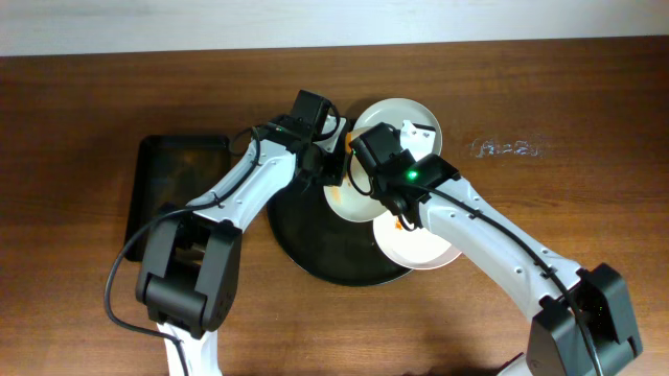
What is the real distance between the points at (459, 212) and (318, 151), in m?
0.314
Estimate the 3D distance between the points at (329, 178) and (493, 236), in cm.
37.8
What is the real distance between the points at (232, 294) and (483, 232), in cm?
28.5
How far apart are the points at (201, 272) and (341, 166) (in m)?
0.379
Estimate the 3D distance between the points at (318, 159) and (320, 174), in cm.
4.2
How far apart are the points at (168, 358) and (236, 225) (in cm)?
21.8
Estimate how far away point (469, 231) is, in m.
0.509
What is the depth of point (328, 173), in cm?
82.7
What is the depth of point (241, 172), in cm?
58.1
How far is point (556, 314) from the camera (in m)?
0.424
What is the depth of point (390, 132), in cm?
63.3
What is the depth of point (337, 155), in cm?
82.5
